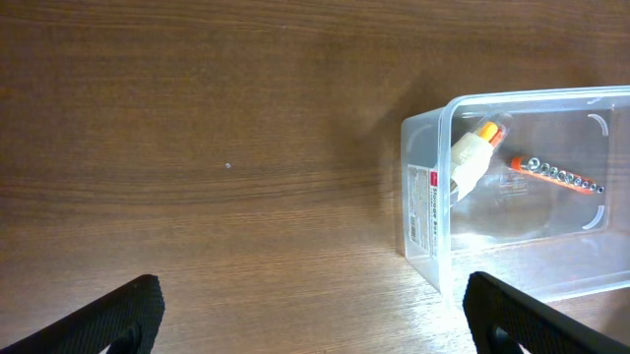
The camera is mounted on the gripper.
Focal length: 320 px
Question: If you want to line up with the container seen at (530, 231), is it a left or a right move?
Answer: Right

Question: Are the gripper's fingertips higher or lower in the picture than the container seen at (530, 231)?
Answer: Lower

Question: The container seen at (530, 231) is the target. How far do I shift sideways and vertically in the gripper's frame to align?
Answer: Right 266 millimeters, then down 162 millimeters

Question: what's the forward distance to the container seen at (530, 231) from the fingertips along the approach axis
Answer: Approx. 255 millimeters

